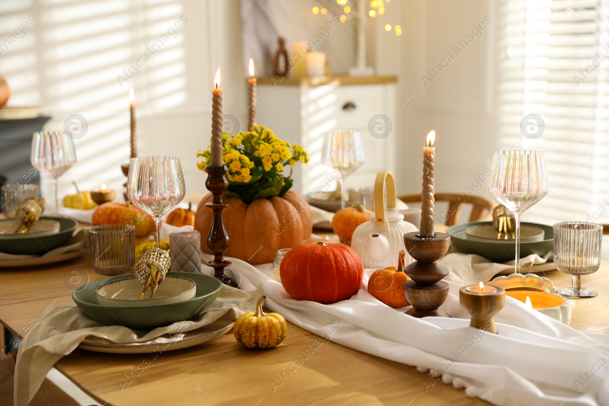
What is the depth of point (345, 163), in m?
1.74
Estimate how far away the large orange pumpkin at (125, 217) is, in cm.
163.1
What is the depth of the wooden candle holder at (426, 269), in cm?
101.9
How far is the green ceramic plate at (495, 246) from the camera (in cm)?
143.8
